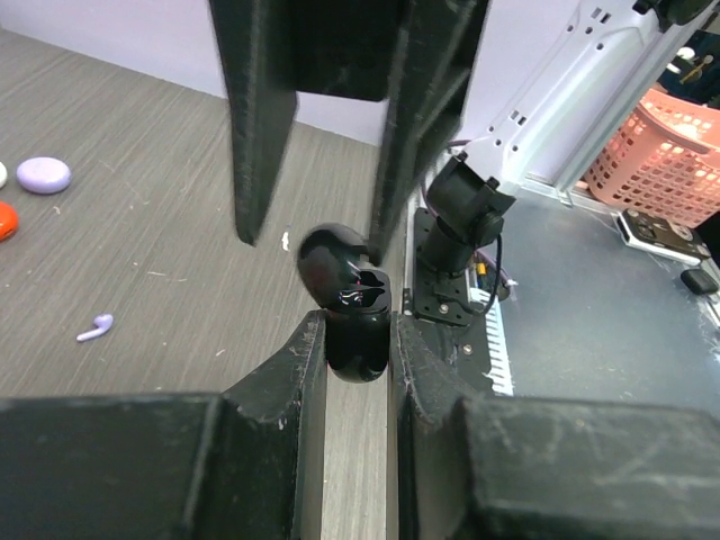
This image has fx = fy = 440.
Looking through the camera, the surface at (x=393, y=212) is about 13.3 centimeters away.
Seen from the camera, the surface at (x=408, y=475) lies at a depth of 7.6 centimeters.
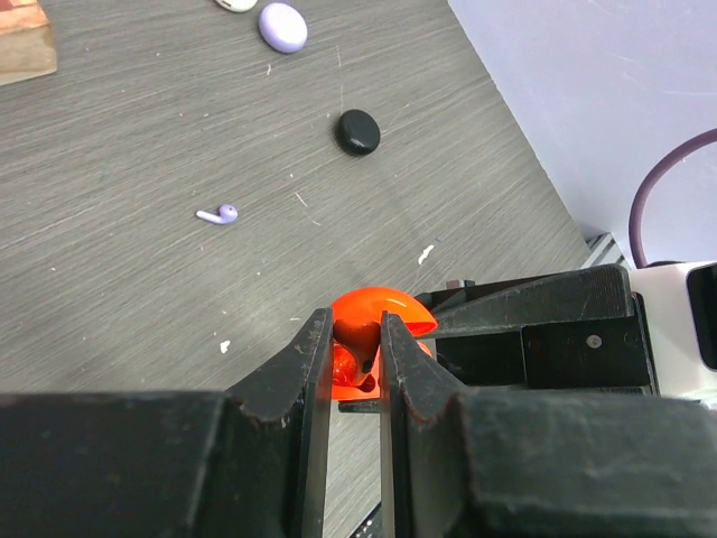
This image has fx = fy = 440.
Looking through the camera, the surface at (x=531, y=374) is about 20.6 centimeters away.
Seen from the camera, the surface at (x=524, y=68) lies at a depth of 62.8 centimeters.
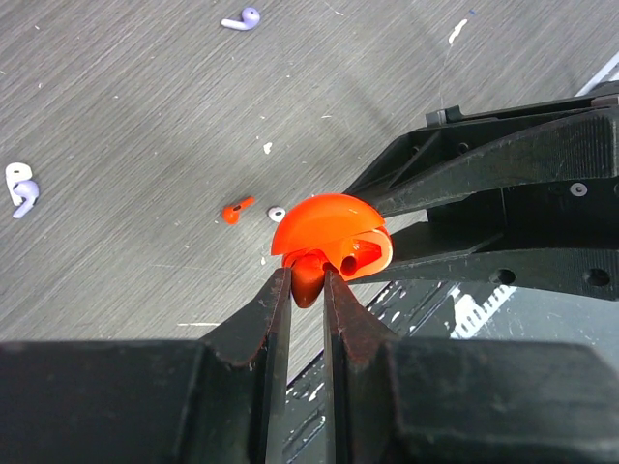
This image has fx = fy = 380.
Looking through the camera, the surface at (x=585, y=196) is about 14.6 centimeters away.
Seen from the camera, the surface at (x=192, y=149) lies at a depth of 33.2 centimeters.
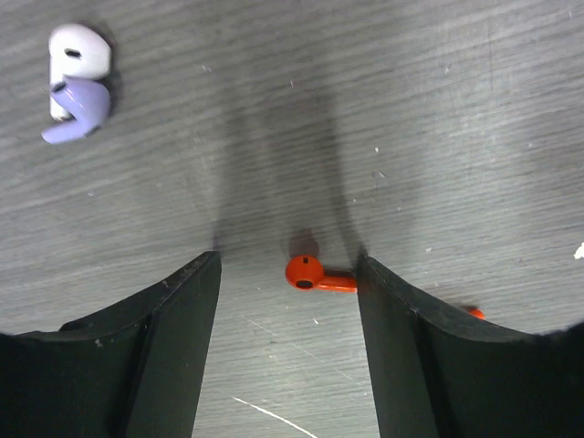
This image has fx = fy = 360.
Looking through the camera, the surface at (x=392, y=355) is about 9.8 centimeters away.
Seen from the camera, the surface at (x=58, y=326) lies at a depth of 17.8 centimeters.
